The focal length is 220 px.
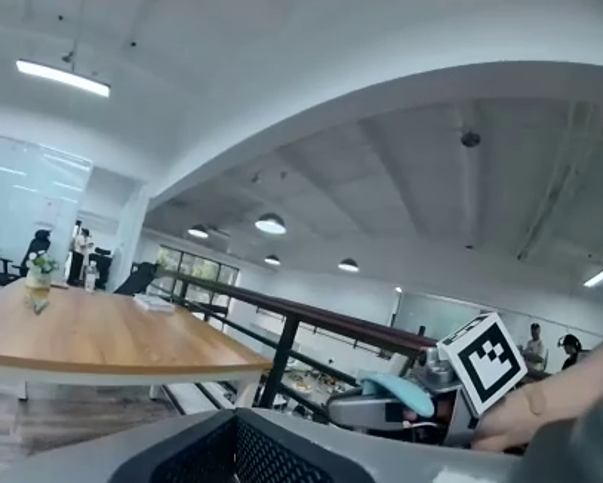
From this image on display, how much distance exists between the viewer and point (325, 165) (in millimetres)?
4282

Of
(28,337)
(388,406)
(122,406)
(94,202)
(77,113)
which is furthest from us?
(94,202)

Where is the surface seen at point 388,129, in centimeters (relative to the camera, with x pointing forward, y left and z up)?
(323.6, -127.5, 159.8)

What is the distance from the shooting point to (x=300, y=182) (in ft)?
16.205

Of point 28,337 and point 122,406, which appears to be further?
point 122,406

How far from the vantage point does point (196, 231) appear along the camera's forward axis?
5430 millimetres

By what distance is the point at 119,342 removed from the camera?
17.71 inches

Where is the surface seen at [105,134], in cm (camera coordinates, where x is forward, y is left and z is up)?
(271.5, 294.5, 196.7)

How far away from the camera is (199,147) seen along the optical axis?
252.5 centimetres

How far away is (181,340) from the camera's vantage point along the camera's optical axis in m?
0.668

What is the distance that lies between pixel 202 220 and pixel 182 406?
6.516m

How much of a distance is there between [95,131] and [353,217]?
5.769 m

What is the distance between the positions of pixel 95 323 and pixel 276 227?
342.2 cm

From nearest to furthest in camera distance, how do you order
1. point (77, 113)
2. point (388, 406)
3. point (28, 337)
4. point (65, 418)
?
point (388, 406) < point (28, 337) < point (65, 418) < point (77, 113)

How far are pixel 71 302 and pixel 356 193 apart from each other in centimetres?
501.7

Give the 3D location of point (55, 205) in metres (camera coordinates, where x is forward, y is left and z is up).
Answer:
(2.101, 3.453, 0.794)

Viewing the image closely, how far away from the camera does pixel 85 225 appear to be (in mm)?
4084

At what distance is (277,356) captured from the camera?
100.1 centimetres

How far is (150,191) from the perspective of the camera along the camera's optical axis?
3314 mm

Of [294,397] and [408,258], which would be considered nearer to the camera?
[294,397]

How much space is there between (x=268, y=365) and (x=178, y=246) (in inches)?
256.45

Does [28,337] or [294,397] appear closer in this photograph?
[28,337]

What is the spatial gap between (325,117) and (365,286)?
20.150ft
